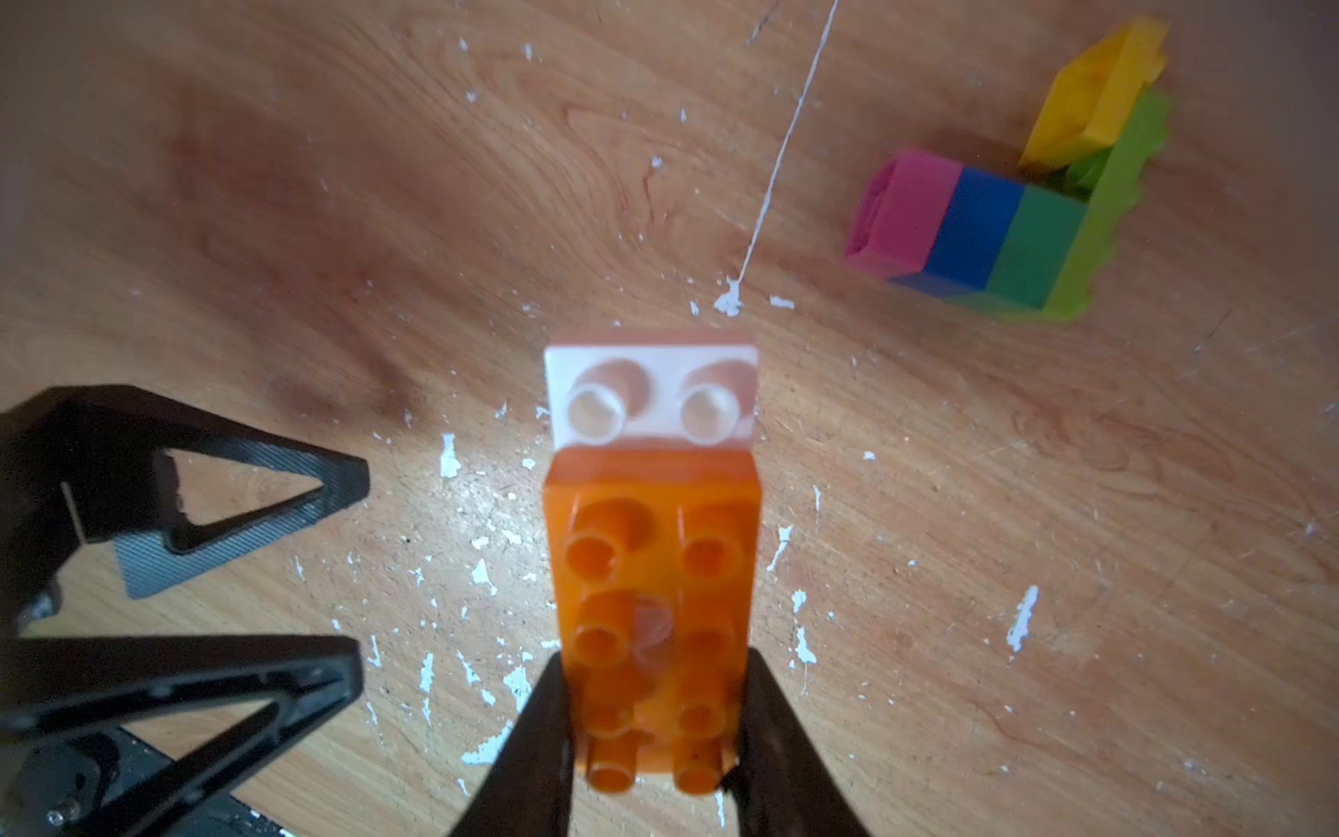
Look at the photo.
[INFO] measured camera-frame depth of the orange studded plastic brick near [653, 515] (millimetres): 71
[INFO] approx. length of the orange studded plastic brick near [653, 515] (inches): 2.2
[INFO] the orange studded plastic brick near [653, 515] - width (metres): 0.031
